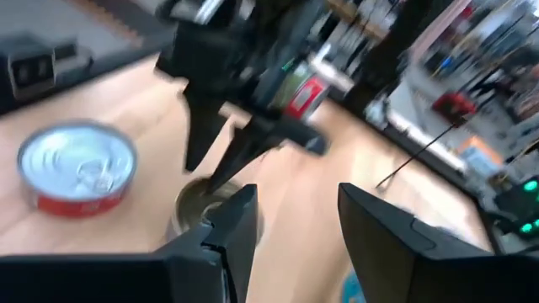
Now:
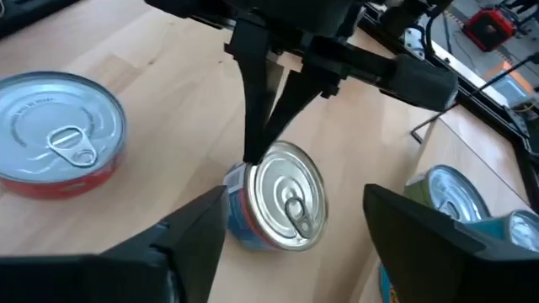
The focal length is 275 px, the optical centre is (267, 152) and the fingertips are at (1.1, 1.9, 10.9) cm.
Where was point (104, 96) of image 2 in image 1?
[122, 141]
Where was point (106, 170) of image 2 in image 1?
[116, 197]
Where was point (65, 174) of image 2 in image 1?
[87, 196]
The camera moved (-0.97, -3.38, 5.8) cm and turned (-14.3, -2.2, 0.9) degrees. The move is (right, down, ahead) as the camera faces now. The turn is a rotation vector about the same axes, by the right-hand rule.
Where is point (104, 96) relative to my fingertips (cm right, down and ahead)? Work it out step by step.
Same point in image 1: (122, 141)
Lens distortion: small
Corrected for the turn = (122, 141) rotated by (14.3, 2.2, -0.9) degrees = (129, 73)
Disparity in x = 129 - 104 = 25 px
Pixels from centre = 129 - 267 = -138 px
Depth = (focal length * move right - pixels from centre * move ahead) / disparity = (275 * (-0.97) - (-138) * 5.8) / 25 = (-266.75 - (-800.4)) / 25 = 533.65 / 25 = 21.3 cm
Right of the camera: about -12.8 cm
Down from the camera: about -4.4 cm
Offset = (right, down, depth) - fingertips = (-12.8, -4.4, 21.3) - (1.1, 1.9, 10.9) = (-13.9, -6.3, 10.4) cm
Would the fingertips close on that exact spot? no
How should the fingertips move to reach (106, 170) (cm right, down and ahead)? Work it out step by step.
Same point in image 1: (116, 197)
Lens distortion: small
Corrected for the turn = (116, 197) rotated by (14.3, 2.2, -0.9) degrees = (131, 130)
Disparity in y = 130 - 170 = -40 px
Pixels from centre = 130 - 152 = -22 px
Depth = (focal length * move down - pixels from centre * move ahead) / disparity = (275 * (-3.38) - (-22) * 5.8) / (-40) = (-929.5 - (-127.6)) / (-40) = -801.9 / (-40) = 20.0 cm
Right of the camera: about -11.8 cm
Down from the camera: about 1.4 cm
Offset = (right, down, depth) - fingertips = (-11.8, 1.4, 20.0) - (1.1, 1.9, 10.9) = (-12.9, -0.5, 9.1) cm
Would the fingertips close on that exact spot? no
